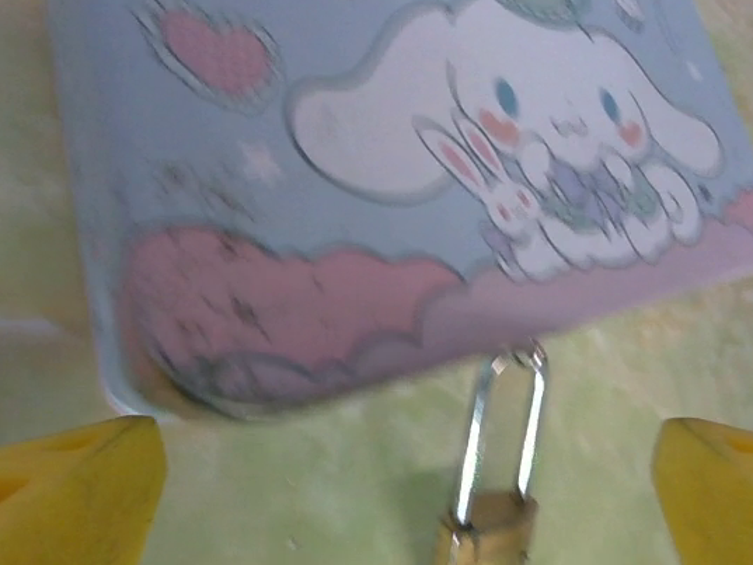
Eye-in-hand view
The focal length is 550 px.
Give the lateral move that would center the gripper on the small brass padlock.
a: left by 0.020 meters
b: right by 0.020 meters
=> b: right by 0.020 meters
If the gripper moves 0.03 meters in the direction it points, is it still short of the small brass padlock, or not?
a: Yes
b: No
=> b: No
